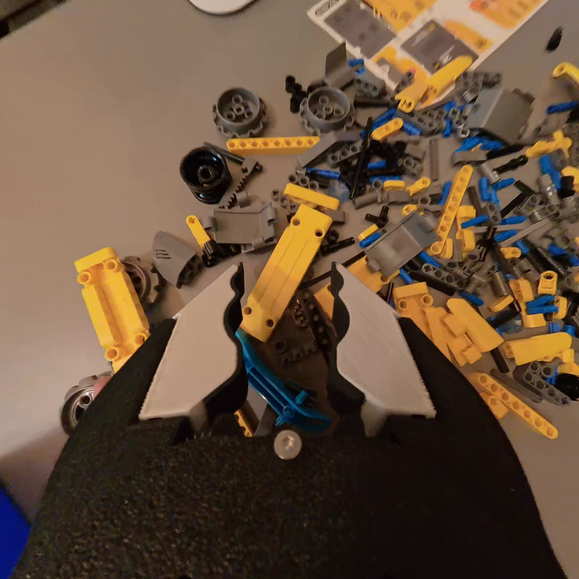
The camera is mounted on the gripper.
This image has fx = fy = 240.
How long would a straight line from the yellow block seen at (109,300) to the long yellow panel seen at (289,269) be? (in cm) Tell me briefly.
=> Somewhere around 10.8 centimeters.
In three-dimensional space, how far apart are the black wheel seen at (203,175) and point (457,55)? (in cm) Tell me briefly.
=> approx 22.5 centimeters
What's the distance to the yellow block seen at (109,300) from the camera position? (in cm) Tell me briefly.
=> That's 14.4 centimeters.
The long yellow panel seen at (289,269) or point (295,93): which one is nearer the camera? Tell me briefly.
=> Closer: the long yellow panel seen at (289,269)
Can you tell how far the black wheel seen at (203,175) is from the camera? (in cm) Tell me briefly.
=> The depth is 16.5 centimeters.
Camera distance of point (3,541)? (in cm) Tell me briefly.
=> 12.8 centimeters or so.
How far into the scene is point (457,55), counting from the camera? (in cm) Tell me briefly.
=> It's roughly 19.5 centimeters from the lens.
